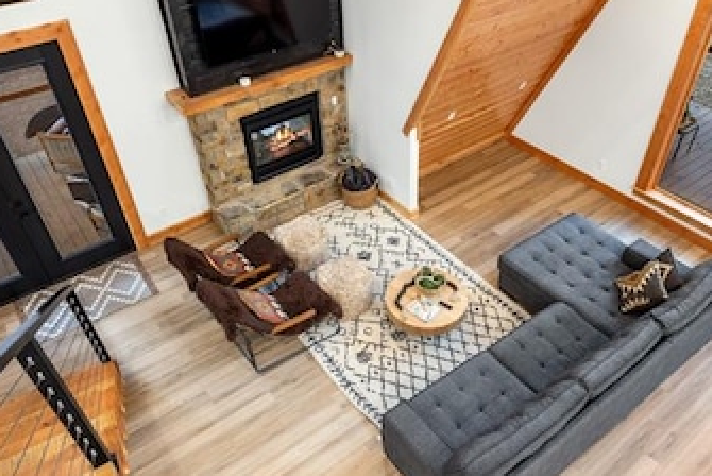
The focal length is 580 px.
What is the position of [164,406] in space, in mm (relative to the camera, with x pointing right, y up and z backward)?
(-1406, -1252, -4350)

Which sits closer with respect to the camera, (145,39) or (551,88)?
(145,39)

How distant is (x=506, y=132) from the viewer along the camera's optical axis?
699 centimetres

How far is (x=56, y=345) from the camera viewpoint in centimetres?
491

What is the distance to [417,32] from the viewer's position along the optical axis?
182 inches

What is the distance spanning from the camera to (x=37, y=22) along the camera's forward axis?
4.31m

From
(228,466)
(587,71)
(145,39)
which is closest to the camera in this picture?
(228,466)

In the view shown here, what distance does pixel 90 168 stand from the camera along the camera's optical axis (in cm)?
514

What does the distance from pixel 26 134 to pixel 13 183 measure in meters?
1.30

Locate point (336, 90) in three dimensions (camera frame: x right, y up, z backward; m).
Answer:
(-0.18, 1.50, -5.88)

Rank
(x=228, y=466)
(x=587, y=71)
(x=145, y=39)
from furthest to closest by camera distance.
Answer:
(x=587, y=71), (x=145, y=39), (x=228, y=466)

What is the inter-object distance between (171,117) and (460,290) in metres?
2.98

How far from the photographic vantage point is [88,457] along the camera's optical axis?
2.89 meters

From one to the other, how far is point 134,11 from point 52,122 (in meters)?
1.90

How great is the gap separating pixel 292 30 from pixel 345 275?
2.24 meters

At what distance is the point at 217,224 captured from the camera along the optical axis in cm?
593

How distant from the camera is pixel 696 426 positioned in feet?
13.0

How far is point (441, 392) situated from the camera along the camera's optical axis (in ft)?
12.4

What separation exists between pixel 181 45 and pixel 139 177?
1.32m

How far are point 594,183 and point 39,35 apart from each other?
531 centimetres

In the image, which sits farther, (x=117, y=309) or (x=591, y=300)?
(x=117, y=309)

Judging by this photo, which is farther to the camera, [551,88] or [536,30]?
[551,88]

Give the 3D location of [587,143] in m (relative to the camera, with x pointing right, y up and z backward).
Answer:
(2.47, 1.00, -6.03)
